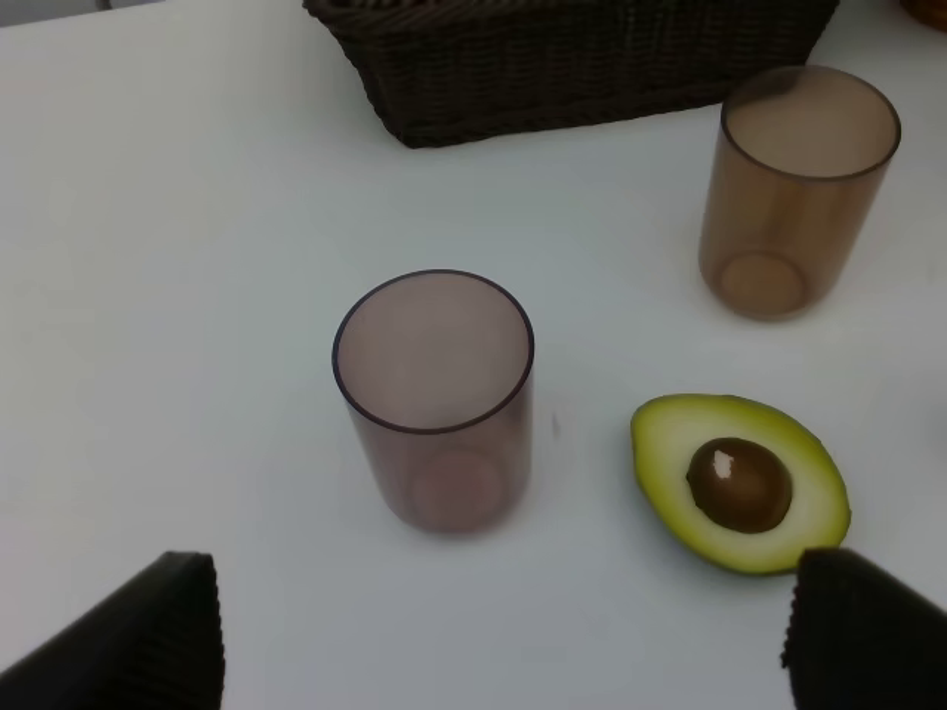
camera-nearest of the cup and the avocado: the avocado
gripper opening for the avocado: 8 centimetres
